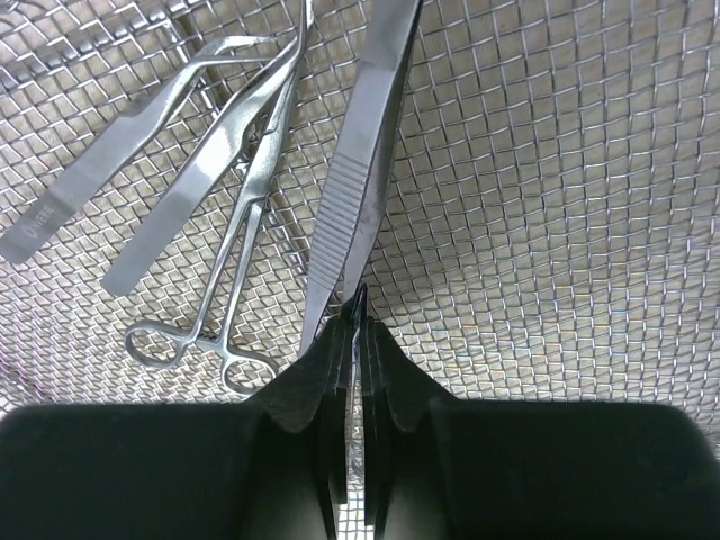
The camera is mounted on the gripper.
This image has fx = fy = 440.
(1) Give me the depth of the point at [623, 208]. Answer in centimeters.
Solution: 11 cm
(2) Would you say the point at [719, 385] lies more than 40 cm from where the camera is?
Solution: Nope
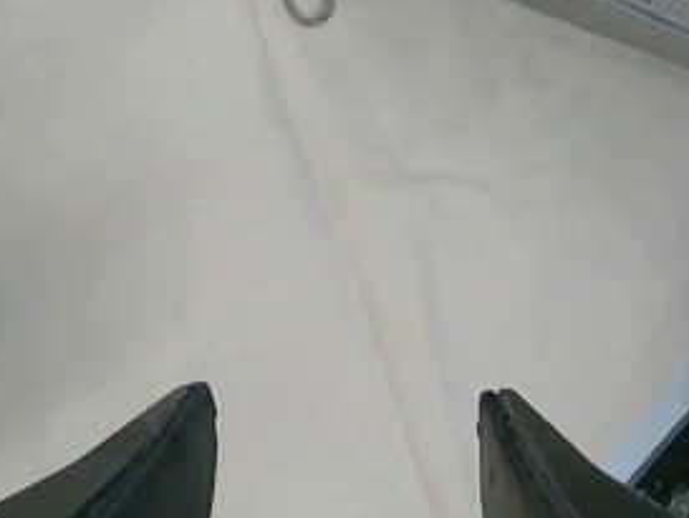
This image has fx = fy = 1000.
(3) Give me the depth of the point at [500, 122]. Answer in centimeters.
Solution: 43 cm
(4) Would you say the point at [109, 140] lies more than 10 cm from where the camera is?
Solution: Yep
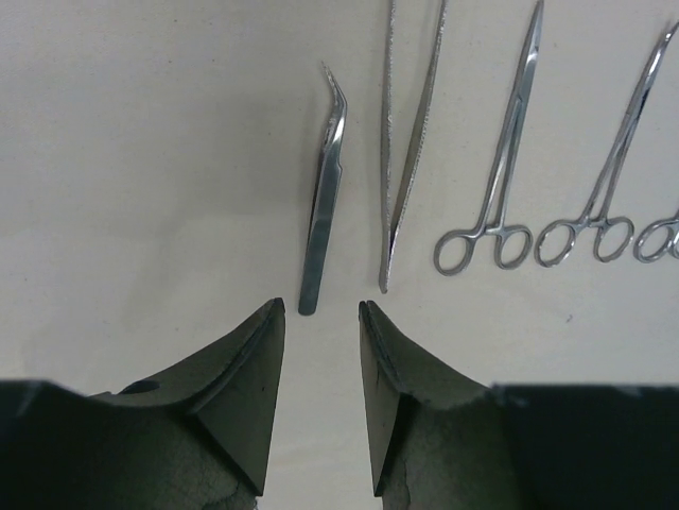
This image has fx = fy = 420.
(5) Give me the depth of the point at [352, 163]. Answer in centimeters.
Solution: 18 cm
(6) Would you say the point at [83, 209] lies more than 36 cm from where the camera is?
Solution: Nope
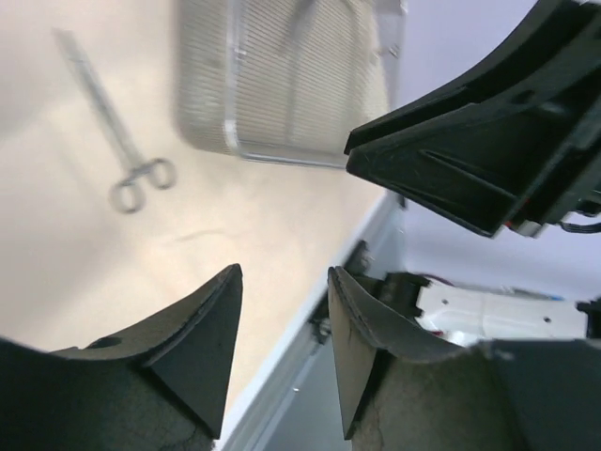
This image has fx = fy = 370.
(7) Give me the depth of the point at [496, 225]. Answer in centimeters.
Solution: 18 cm
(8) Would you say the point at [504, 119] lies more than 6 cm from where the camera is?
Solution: Yep
